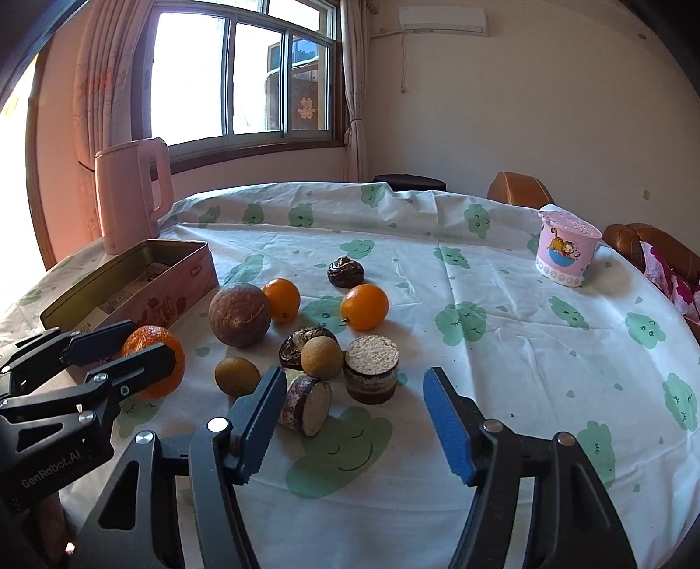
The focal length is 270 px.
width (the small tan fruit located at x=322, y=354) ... 2.3 centimeters
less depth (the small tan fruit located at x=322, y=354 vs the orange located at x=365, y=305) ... the small tan fruit
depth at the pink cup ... 25.6 centimeters
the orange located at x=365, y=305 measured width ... 3.7 centimeters
